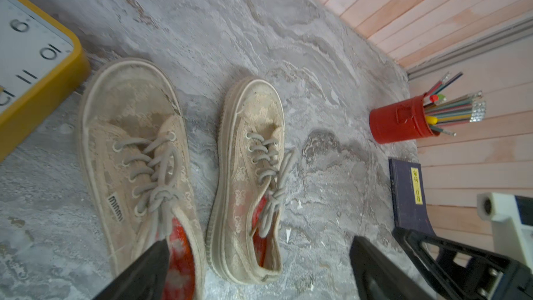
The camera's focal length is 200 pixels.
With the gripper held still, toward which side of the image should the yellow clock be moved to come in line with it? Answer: right
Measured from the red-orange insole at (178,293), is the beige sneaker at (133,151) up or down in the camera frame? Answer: up
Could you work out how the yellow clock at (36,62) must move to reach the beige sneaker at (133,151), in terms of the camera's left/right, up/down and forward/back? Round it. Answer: 8 cm right, 7 cm down and 1 cm forward
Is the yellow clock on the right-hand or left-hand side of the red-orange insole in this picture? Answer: left
